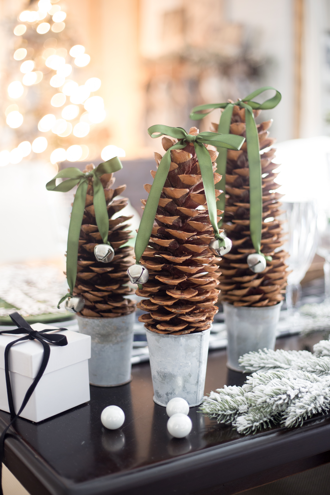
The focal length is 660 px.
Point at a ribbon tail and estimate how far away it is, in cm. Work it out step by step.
Location: (254, 180)
Opposite edges: (251, 110), (258, 253)
Size in pixels = sqrt((258 - 251)^2 + (253 - 110)^2) = 143 px
Physical size ≈ 17.1 cm
Depth = focal length * physical size / size in pixels = 660 * 17.1 / 143 = 78.9 cm
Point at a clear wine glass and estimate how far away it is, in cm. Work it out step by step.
Location: (299, 246)
Opposite edges: (293, 315), (303, 201)
Size in pixels = sqrt((303 - 293)^2 + (315 - 201)^2) = 114 px
Physical size ≈ 17.2 cm
Depth = focal length * physical size / size in pixels = 660 * 17.2 / 114 = 99.6 cm
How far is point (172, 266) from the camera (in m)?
0.719
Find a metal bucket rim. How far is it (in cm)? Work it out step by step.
Location: (182, 335)
Opposite edges: (146, 332), (210, 330)
Size in pixels = sqrt((210 - 146)^2 + (332 - 330)^2) = 64 px
Physical size ≈ 7.0 cm
Depth = focal length * physical size / size in pixels = 660 * 7.0 / 64 = 72.2 cm
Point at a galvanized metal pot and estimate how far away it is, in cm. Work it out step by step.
Location: (178, 366)
Opposite edges: (178, 335), (179, 396)
Size in pixels = sqrt((179 - 178)^2 + (396 - 335)^2) = 61 px
Physical size ≈ 6.6 cm
Depth = focal length * physical size / size in pixels = 660 * 6.6 / 61 = 71.4 cm
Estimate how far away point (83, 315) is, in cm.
79.2
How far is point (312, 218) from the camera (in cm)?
97.9
